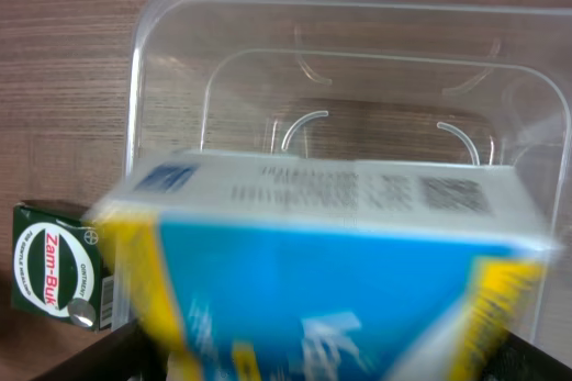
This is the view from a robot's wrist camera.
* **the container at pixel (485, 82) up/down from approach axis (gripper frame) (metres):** up 0.050
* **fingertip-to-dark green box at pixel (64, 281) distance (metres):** 0.177
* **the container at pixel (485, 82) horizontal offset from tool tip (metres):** right 0.080
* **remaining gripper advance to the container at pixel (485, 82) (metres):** 0.110
